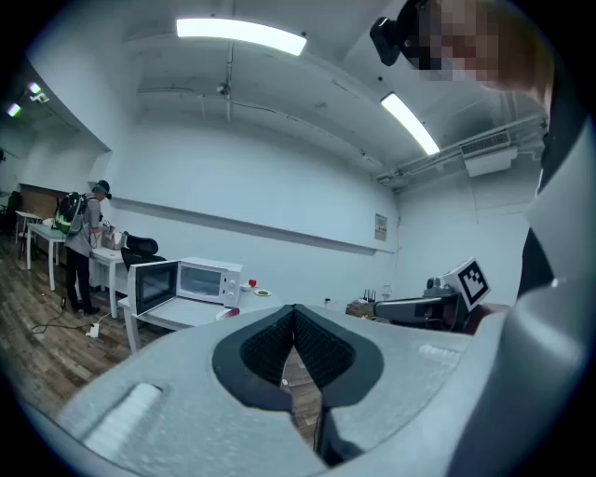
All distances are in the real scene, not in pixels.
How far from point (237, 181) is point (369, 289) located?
128.01 inches

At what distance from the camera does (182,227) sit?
1.675m

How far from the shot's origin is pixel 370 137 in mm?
2096

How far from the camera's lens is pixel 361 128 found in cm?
195.0

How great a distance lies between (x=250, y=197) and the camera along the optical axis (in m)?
1.914

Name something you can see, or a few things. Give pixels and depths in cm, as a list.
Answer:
- microwave (209,279): 105.3 cm

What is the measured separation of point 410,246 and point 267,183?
10.934 ft

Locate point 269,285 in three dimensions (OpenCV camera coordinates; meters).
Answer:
(-0.398, 0.758, 2.060)

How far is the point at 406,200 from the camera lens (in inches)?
117.43

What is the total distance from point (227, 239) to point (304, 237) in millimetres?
1177

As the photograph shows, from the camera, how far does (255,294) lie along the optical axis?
1.181 m

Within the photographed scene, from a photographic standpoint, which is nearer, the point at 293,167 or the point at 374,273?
the point at 293,167

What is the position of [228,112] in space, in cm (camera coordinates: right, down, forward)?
(-103.5, -191.4, 163.5)

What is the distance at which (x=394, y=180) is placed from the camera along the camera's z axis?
9.156 ft

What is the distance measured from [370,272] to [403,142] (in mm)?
2710

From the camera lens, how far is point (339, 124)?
197.2cm

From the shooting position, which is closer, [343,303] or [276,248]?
[276,248]
